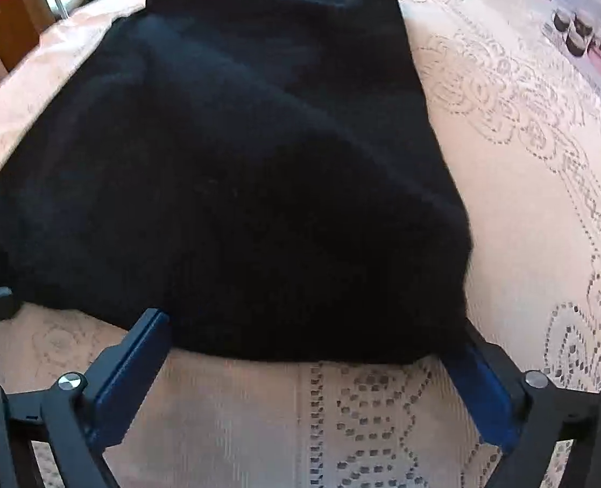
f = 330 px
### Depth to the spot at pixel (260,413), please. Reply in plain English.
The spot at pixel (260,413) sits about 100 mm away.

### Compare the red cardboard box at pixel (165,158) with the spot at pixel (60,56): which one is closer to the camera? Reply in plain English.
I don't see any red cardboard box in this image.

